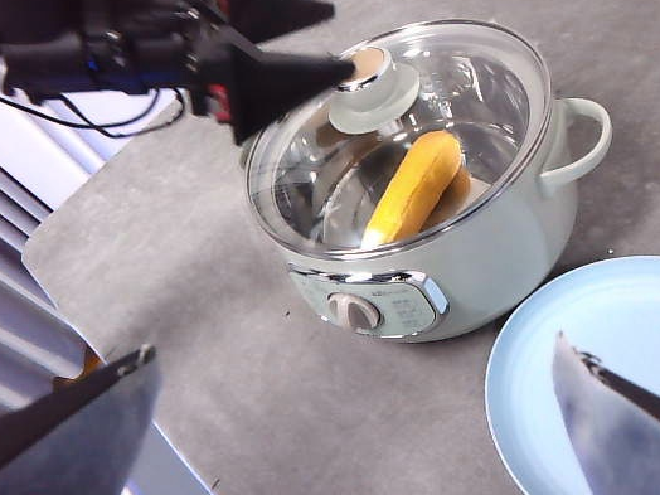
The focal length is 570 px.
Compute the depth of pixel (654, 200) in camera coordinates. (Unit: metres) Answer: Approx. 0.447 m
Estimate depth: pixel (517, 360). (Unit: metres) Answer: Approx. 0.408 m
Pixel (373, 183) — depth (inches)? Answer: Approx. 20.6 in
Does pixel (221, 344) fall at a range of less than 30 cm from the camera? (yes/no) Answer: No
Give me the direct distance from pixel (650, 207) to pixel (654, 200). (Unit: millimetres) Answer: Approx. 7 mm
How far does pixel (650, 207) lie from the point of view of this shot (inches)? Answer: Approx. 17.6 in
